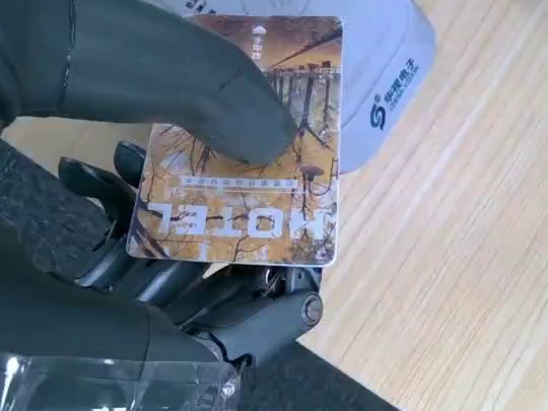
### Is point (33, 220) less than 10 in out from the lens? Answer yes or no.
no

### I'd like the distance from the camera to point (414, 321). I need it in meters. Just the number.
0.204

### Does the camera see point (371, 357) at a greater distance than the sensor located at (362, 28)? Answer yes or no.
yes

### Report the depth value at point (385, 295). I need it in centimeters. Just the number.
20.0

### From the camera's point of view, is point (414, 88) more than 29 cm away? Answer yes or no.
no

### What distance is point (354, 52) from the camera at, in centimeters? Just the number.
17.0

